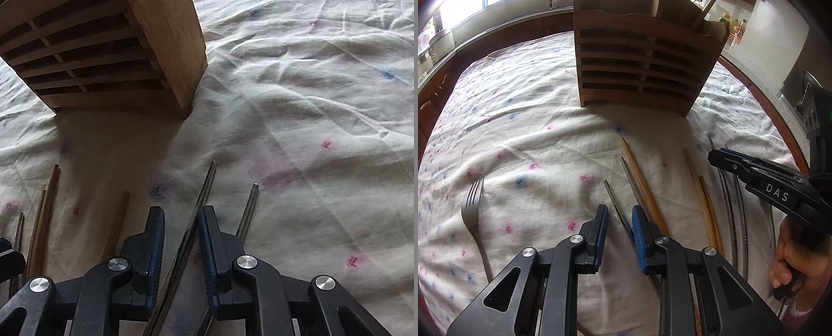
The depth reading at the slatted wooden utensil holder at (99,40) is 11.9 cm.
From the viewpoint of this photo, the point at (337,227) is 11.1 cm away.
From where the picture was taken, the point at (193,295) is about 11.3 cm away.
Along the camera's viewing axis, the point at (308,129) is 13.9 cm out.
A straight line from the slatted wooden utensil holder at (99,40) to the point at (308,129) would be 12.6 cm long.
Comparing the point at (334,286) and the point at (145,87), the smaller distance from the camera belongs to the point at (334,286).
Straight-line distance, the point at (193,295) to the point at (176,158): 7.8 cm.
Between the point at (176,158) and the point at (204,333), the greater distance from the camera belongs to the point at (176,158).
